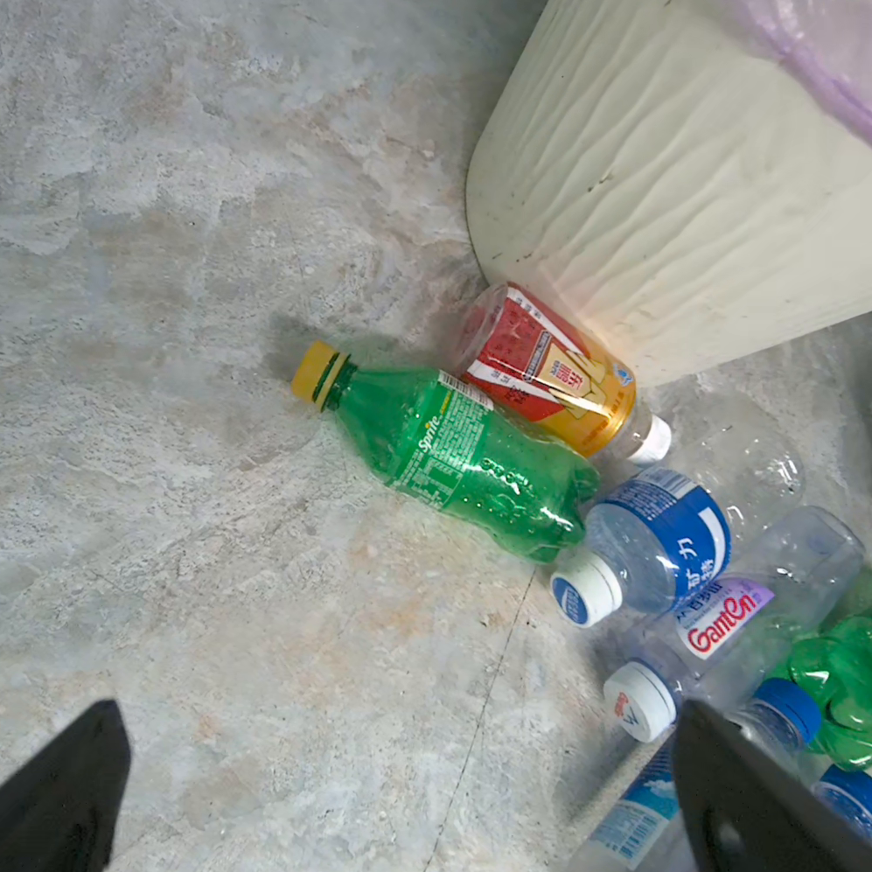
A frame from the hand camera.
By how much should the gripper move forward to bring its tips level with the green bottle @ [432, 436]? Measure in centimeters.
=> 17.9cm forward.
Is the gripper to the left of the green bottle @ [432, 436] in the image? Reply YES or NO.
=> YES
